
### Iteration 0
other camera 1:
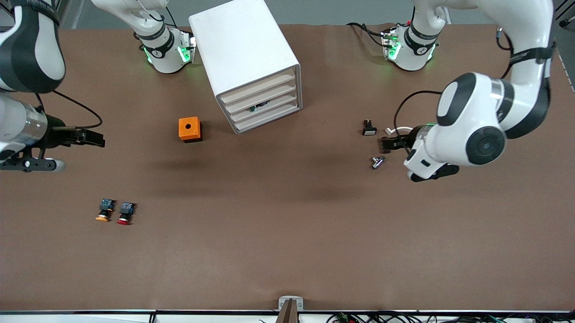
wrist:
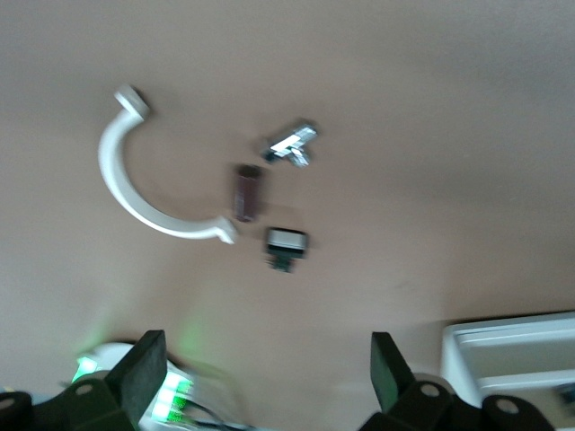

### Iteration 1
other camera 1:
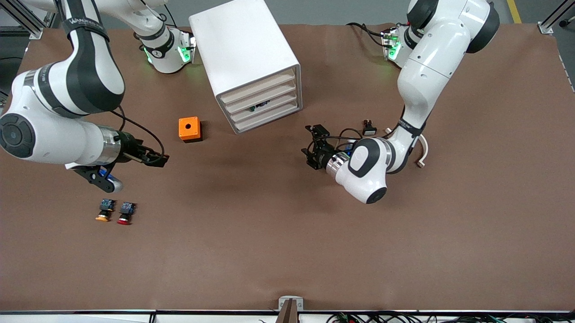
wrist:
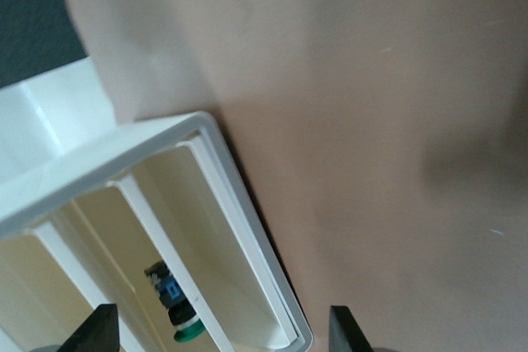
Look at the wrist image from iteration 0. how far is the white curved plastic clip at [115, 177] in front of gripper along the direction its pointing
9.2 inches

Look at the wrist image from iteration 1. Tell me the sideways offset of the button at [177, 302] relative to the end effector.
2.2 inches to the left

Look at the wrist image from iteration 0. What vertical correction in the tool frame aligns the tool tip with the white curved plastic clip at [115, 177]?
3.5 inches up

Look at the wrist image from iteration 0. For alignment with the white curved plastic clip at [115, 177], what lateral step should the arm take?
7.3 inches to the left

